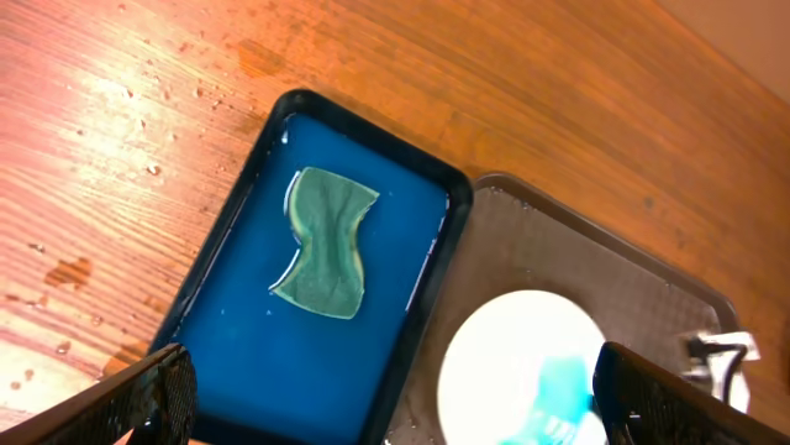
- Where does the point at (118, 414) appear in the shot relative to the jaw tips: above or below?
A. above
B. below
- B
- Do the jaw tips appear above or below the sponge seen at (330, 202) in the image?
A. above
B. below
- B
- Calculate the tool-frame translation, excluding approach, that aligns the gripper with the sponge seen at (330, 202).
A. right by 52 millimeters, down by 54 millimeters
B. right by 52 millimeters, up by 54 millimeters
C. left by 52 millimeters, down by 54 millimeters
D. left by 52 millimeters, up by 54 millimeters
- C
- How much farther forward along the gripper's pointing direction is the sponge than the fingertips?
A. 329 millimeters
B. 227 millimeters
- B
